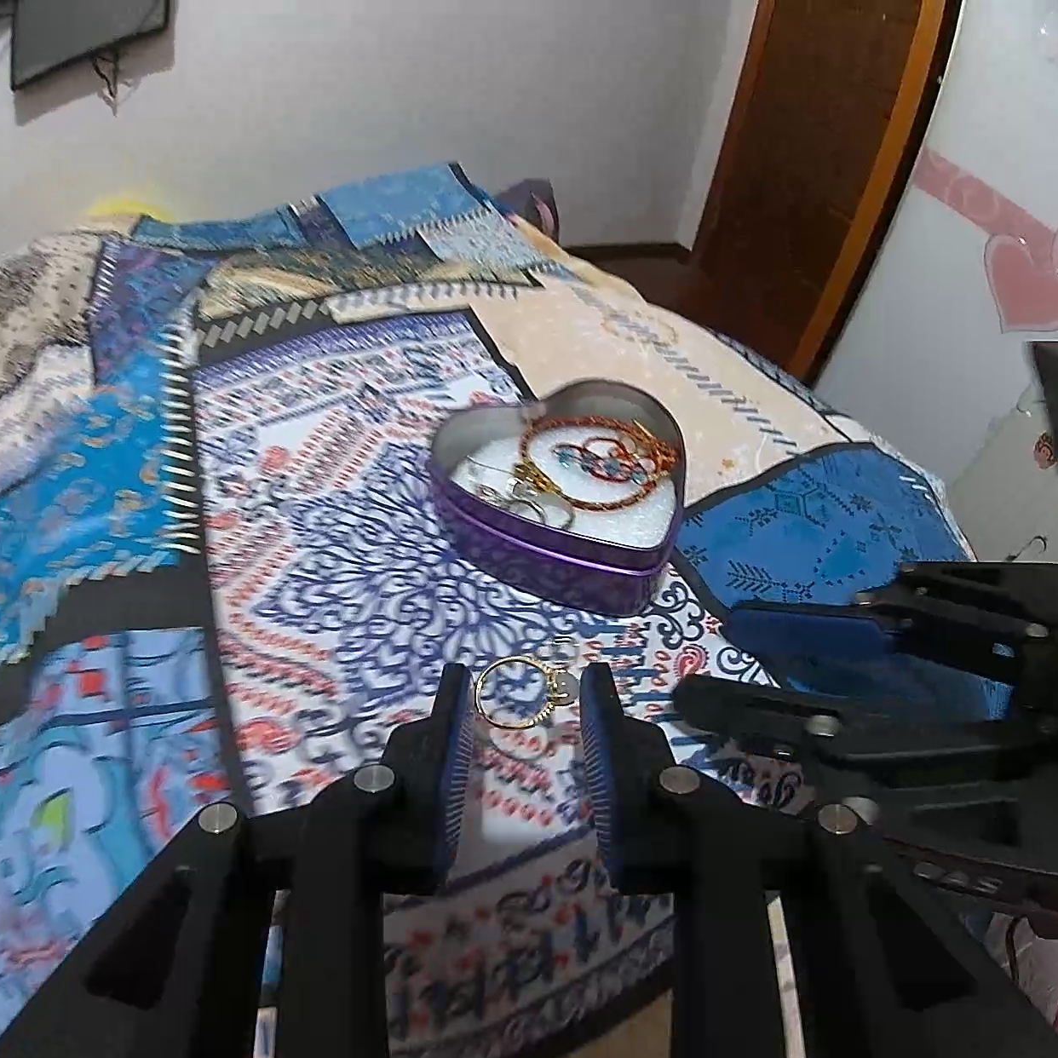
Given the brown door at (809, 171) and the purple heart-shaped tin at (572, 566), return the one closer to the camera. Pretty sure it's the purple heart-shaped tin.
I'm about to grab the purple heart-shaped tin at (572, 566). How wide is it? I'd estimate 95 millimeters.
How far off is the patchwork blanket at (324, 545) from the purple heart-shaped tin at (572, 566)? My estimate is 94 millimeters.
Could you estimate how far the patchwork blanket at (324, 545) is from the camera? About 190 millimeters.
